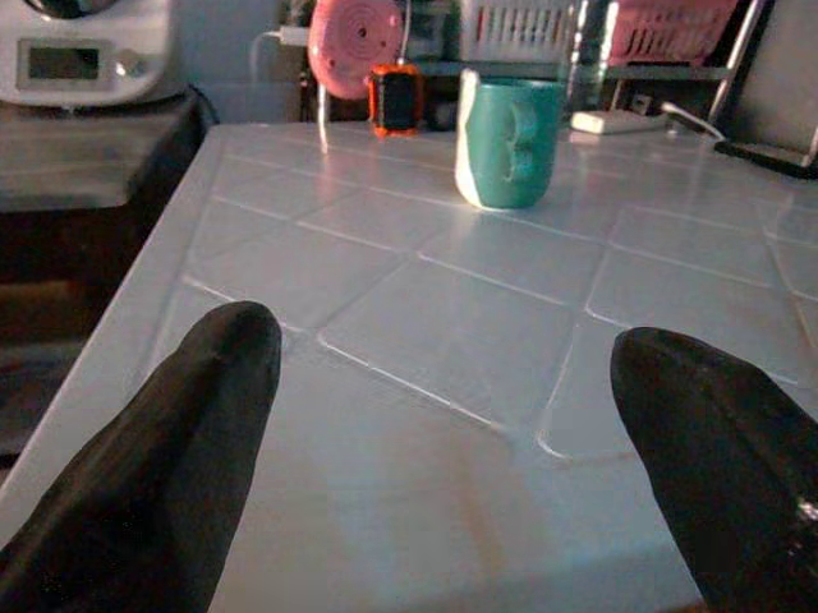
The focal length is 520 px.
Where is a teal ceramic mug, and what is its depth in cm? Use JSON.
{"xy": [506, 115], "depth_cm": 36.4}
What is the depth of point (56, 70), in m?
0.721
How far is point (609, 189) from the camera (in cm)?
48.3
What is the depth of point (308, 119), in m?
0.937
